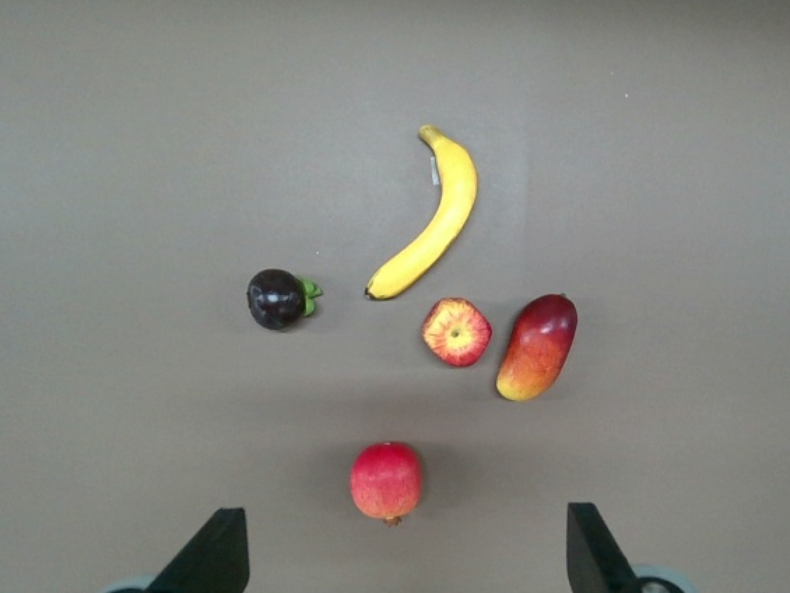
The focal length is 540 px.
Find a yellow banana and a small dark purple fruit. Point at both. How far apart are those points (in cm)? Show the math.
Yellow banana: pixel (414, 260), depth ≈ 55.9 cm
Small dark purple fruit: pixel (280, 295), depth ≈ 54.4 cm
Offset across the image ≈ 13.9 cm
Depth offset = 55.9 - 54.4 = 1.5 cm
Straight-line distance = √(offset across the image² + depth offset²) = √(13.9² + 1.5²) = 14.0 cm
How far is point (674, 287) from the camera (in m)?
0.606
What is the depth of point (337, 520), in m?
0.617
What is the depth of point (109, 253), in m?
0.581
